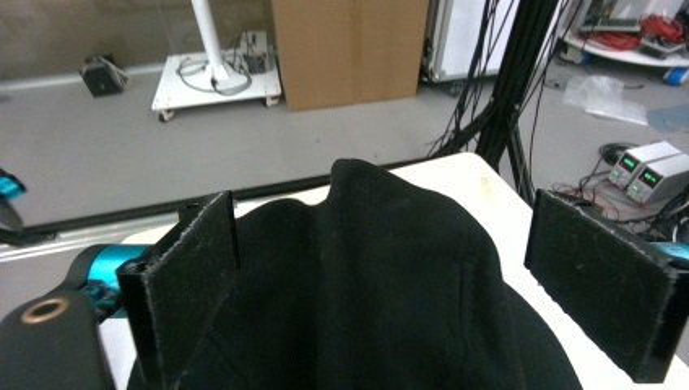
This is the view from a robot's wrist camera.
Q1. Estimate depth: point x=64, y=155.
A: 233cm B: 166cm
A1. B

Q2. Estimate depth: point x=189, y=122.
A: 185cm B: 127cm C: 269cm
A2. A

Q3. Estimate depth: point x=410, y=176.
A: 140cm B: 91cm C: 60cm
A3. C

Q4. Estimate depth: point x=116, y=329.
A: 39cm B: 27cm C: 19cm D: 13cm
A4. A

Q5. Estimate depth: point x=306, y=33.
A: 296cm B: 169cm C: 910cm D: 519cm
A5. B

